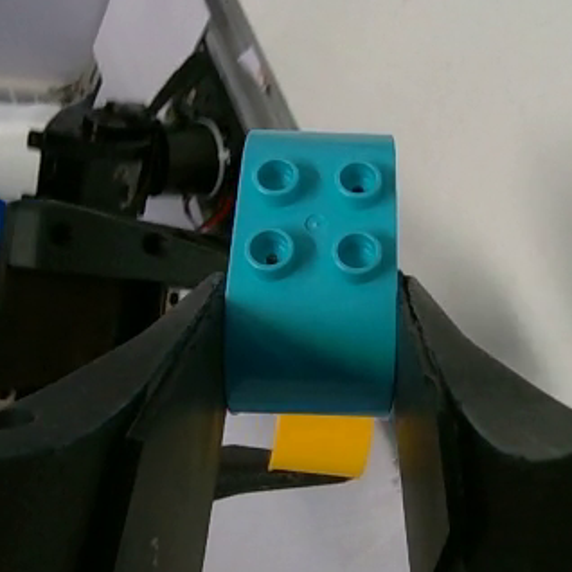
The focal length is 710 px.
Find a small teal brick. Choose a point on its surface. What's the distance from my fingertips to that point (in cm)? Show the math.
Where the fingertips would meet: at (316, 288), depth ~ 14.9 cm
Small teal brick: at (312, 285), depth ~ 13.1 cm
Ahead = object depth - fingertip depth = 13.1 - 14.9 = -1.8 cm
Right of the fingertips ~ 0.0 cm
Down from the fingertips ~ -0.3 cm
Distance = sqrt(ahead**2 + right**2 + down**2) = sqrt((-1.8)**2 + 0.0**2 + (-0.3)**2) = 1.8 cm
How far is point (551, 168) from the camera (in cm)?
34.6
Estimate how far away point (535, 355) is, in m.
0.356
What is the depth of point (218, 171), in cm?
56.2
